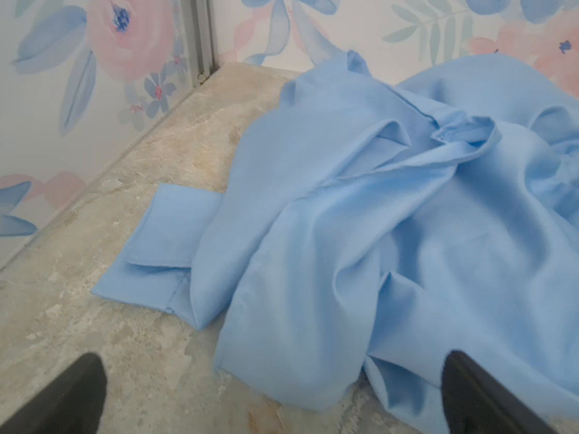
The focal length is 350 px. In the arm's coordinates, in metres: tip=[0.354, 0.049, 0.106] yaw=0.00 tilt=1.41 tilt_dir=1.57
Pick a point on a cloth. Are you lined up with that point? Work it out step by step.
Cloth: pixel (457, 239)
Where the gripper would land if it went straight down: below the image
Error right in the image ≈ 0.098 m
Error up in the image ≈ 0.082 m
Image right, in the arm's axes = (cos(yaw), sin(yaw)) = (cos(0.00), sin(0.00)) = (1.000, 0.000)
Image up, in the arm's axes = (-sin(yaw), cos(yaw)) = (0.000, 1.000)
Move = error right × image right + error up × image up = 0.098 × (1.000, 0.000) + 0.082 × (0.000, 1.000) = (0.098, 0.082) m
New position = tip + move = (0.354, 0.049) + (0.098, 0.082) = (0.452, 0.131) m
Length of the move = √(0.098² + 0.082²) = 0.128 m
Lined up (within 0.02 m)? 0.128 ≥ 0.02, so no
